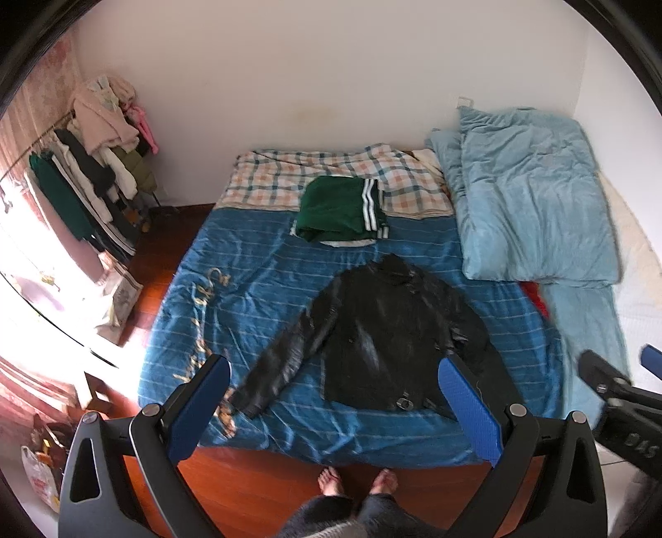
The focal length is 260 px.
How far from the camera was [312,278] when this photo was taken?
919mm

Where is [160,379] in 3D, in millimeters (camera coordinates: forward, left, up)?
(704, 606, -341)

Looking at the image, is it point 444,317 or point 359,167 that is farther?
point 359,167

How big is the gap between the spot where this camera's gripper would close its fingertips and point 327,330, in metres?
0.678

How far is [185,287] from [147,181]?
3.342ft

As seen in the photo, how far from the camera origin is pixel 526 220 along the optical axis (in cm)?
78.2

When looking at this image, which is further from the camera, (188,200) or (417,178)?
(188,200)

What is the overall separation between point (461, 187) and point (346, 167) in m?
0.610

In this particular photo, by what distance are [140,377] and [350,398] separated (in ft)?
2.549

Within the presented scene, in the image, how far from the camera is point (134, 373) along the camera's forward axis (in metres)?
1.143

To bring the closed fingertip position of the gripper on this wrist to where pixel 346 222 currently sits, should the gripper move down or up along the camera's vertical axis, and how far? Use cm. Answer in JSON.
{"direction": "up", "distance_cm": 24.9}

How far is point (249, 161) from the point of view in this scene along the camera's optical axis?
4.517ft

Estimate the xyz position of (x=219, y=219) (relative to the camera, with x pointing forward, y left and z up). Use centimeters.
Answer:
(112.1, 54.1, 30.8)

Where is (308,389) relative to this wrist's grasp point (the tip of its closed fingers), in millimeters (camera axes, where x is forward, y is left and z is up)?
(574, 68, -277)

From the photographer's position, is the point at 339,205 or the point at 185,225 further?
the point at 185,225

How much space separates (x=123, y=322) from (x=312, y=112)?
180.6 centimetres

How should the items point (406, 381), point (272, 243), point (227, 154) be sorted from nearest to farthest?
point (406, 381) → point (272, 243) → point (227, 154)

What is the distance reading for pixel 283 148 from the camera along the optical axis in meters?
1.417

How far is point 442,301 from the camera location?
0.843 meters

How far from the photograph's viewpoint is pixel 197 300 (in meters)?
0.878

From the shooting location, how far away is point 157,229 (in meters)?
1.840

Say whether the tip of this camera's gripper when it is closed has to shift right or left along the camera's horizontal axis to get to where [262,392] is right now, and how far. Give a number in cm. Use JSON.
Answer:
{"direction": "left", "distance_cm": 20.9}

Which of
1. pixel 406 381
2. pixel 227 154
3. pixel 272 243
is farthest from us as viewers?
pixel 227 154

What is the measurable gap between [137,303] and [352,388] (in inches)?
64.27

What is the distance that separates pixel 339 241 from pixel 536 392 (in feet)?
3.079

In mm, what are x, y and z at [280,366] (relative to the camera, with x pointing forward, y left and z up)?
(752, 160, -258)

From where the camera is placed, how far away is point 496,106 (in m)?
0.940
